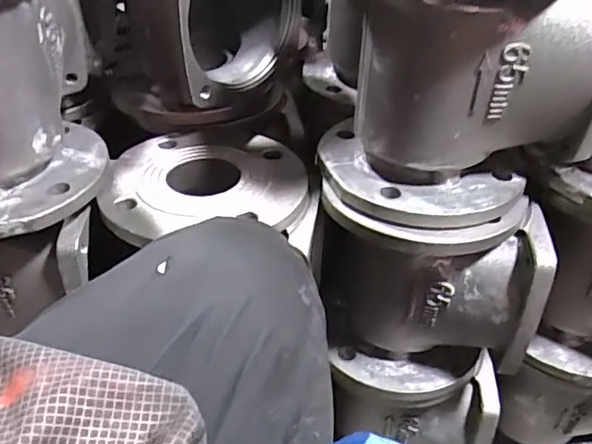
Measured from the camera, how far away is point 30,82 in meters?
0.420

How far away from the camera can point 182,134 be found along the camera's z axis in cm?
57.2

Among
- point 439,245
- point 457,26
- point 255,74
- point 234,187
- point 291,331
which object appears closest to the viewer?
point 291,331

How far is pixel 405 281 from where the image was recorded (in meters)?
0.511

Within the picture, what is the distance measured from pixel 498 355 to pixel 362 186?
0.713ft

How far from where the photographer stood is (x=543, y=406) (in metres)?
0.634

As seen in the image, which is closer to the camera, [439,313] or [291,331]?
[291,331]

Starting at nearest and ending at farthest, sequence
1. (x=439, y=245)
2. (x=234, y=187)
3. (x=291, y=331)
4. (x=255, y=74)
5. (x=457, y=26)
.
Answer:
(x=291, y=331) < (x=457, y=26) < (x=439, y=245) < (x=234, y=187) < (x=255, y=74)

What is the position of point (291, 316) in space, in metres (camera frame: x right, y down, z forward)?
(-0.002, 0.050, 0.304)

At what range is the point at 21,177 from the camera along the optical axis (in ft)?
1.486

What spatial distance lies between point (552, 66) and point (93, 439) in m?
0.368

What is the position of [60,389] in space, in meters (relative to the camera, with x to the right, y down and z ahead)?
(-0.093, 0.066, 0.227)

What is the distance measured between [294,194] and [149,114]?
0.187m

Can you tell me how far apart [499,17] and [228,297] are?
0.856ft

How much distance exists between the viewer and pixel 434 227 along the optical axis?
0.441 m

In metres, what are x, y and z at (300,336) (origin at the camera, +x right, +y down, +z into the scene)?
(0.003, 0.061, 0.306)

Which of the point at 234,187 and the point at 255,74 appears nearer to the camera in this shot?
the point at 234,187

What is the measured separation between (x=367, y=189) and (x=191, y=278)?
214 mm

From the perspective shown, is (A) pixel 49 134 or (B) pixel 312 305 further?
(A) pixel 49 134

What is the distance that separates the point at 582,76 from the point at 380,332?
28.3cm

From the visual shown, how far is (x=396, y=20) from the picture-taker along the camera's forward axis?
408mm

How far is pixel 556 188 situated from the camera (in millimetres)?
478

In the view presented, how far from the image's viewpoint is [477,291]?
48.5cm
